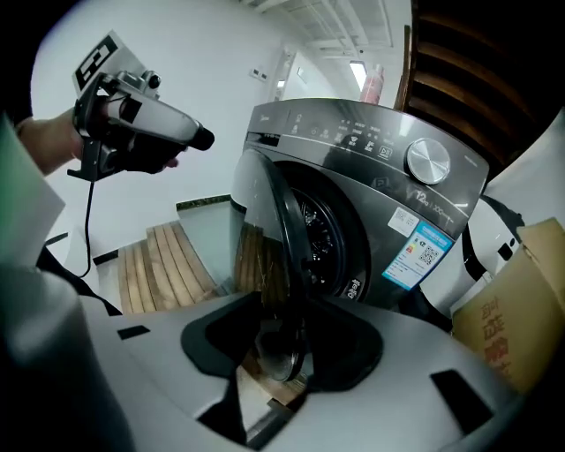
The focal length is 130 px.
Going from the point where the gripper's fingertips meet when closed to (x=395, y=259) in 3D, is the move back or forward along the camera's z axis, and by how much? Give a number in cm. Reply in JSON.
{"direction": "forward", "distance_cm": 7.0}

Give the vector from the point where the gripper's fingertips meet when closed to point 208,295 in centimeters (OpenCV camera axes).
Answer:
(-39.6, 31.5, 51.6)

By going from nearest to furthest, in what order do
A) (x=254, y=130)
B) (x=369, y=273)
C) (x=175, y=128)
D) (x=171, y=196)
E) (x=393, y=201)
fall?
1. (x=175, y=128)
2. (x=393, y=201)
3. (x=369, y=273)
4. (x=254, y=130)
5. (x=171, y=196)

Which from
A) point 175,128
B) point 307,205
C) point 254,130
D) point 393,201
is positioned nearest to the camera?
point 175,128

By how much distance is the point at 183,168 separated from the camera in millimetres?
1004

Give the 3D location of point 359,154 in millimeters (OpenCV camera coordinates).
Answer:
(121, -116, 178)

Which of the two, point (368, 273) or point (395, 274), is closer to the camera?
point (395, 274)

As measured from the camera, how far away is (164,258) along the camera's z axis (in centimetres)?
78.2

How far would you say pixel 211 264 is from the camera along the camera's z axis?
2.906ft

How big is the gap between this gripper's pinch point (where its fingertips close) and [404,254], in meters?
0.207

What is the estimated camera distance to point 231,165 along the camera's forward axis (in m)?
1.367

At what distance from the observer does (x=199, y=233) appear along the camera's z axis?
1.090 m

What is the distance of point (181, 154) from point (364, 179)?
1397 mm

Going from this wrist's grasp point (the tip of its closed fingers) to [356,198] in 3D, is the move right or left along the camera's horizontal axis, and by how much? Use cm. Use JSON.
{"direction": "right", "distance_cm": 12.7}

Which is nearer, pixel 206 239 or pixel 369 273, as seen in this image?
pixel 369 273

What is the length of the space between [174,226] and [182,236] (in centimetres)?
18.0

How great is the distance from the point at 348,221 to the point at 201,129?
0.791 feet

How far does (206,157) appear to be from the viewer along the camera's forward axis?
1.117m

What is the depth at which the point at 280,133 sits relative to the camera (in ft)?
0.909

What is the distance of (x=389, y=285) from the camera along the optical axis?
0.186 meters

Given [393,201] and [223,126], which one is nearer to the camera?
[393,201]

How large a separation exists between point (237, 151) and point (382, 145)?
1.527 meters

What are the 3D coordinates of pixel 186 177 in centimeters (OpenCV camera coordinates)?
(-91.8, -48.2, 106.3)

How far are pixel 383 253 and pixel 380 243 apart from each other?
19 millimetres

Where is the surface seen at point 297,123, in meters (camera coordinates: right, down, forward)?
(0.029, -0.222, 0.240)

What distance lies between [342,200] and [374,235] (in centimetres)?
8.0

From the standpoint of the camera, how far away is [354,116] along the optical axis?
0.164 m
